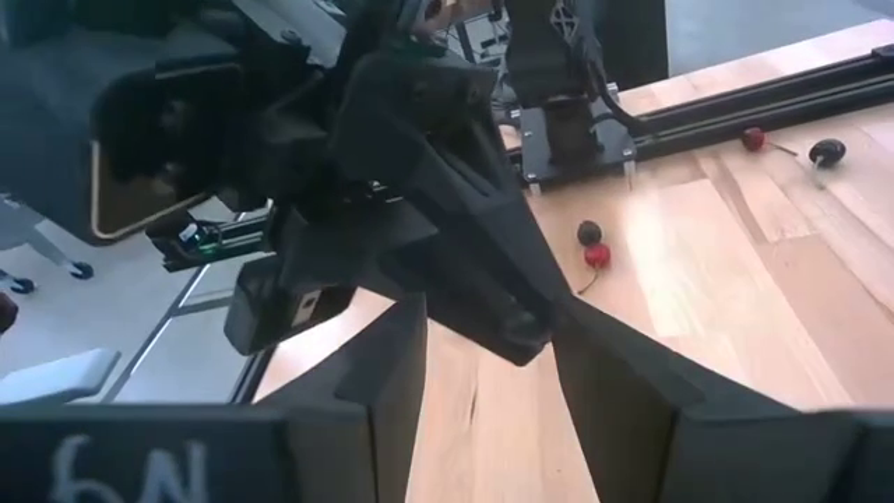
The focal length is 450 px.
The camera depth at the red fruit seen at (597, 253) is 0.416 m.
To reach the red fruit seen at (597, 253), the hand has to go right.
